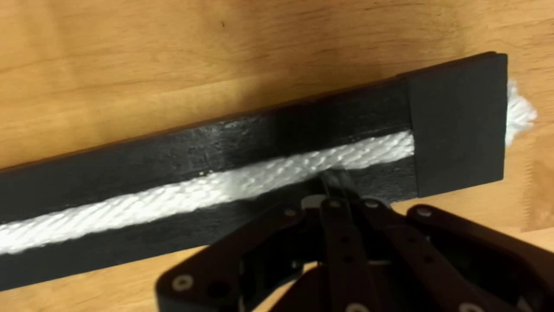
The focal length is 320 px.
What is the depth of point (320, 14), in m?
0.195
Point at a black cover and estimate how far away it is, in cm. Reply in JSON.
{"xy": [458, 126], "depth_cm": 16.6}
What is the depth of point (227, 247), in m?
0.099
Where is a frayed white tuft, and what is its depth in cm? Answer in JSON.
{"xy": [519, 113], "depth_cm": 17.0}
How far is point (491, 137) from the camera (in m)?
0.169
